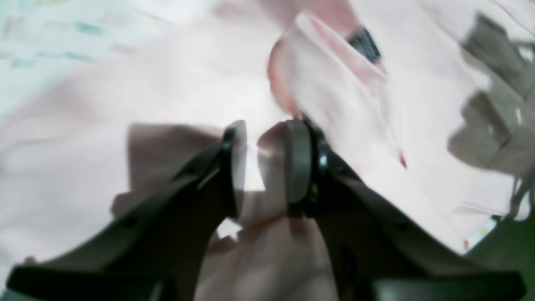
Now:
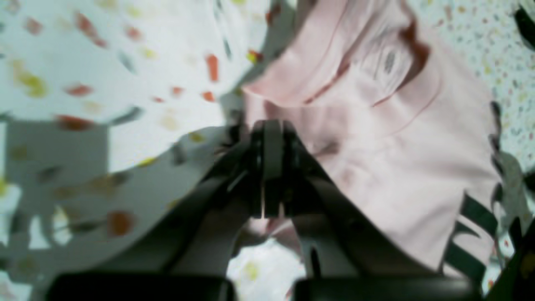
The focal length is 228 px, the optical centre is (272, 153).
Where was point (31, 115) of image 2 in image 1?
out of view
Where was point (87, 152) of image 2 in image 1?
out of view
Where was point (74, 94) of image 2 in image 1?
out of view
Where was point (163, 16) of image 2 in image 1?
out of view
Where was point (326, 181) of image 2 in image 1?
on the gripper
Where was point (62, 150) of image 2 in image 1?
out of view
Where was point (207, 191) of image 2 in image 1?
on the gripper
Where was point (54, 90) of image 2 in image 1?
out of view
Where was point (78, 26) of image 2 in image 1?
out of view
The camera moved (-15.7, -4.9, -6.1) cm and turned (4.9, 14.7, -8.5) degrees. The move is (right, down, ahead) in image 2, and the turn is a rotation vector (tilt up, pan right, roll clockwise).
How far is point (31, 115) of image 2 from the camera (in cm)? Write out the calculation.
Same point in image 1: out of view, so can't triangulate
Estimated depth ≈ 11.1 cm
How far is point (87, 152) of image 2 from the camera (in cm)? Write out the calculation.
Same point in image 1: out of view, so can't triangulate
Estimated depth ≈ 11.8 cm
